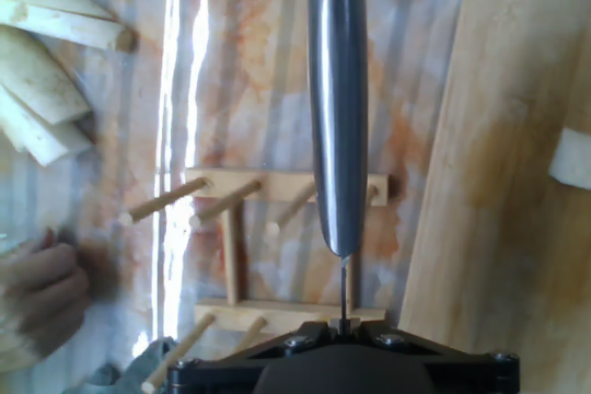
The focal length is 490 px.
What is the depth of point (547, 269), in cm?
34.9
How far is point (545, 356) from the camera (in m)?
0.364
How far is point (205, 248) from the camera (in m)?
0.408
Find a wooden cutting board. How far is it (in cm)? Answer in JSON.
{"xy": [555, 271], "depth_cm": 34.8}
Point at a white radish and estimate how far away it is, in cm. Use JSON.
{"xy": [33, 76], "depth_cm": 36.9}
